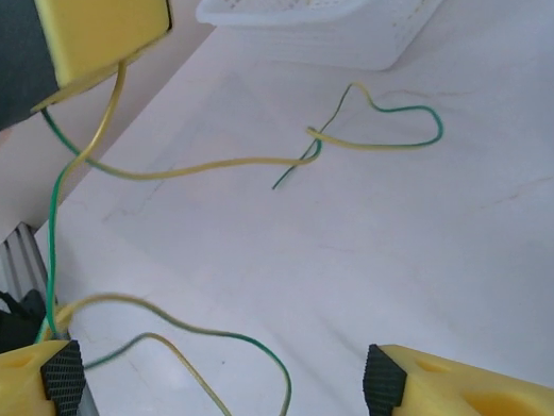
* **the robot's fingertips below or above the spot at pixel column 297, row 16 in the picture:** below
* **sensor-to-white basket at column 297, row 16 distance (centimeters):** 35.1
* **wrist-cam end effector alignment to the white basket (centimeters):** right by 6.2 / up by 6.3
